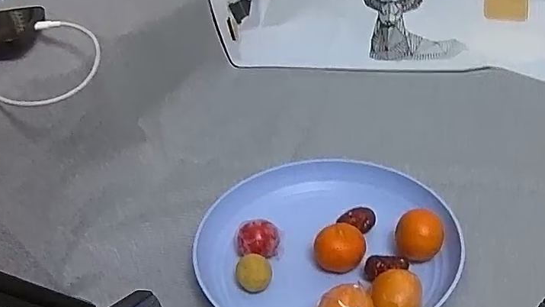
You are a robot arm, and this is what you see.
Which has fewer pixel columns between it and the image's right edge: the small yellow fruit @ (254, 271) or the orange fruit @ (339, 247)?
Answer: the orange fruit
In the camera image, which way should you not move to go from the small yellow fruit @ (254, 271) toward the orange fruit @ (339, 247), right or left?
Answer: left
